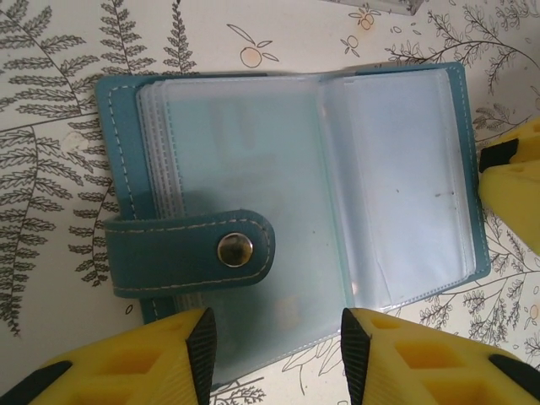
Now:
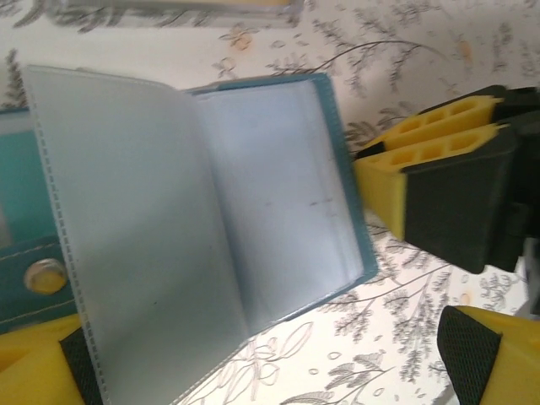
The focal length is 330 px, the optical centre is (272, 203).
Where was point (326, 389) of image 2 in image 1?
hidden
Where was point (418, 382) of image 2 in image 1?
hidden
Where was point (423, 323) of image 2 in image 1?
[496, 327]
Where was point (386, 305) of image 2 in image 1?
[465, 303]
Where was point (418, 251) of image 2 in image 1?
[497, 254]
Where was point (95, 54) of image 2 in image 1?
[244, 12]
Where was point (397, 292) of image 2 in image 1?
[476, 292]
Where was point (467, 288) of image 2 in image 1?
[536, 299]
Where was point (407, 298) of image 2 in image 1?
[484, 299]
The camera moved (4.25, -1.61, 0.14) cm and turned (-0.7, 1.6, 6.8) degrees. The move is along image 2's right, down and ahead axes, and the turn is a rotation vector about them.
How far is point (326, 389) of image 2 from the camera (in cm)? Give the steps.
Match in image 1: hidden, so can't triangulate
Estimated depth ~ 15.4 cm
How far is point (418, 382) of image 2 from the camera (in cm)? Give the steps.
Match in image 1: hidden, so can't triangulate
Estimated depth ~ 18.3 cm
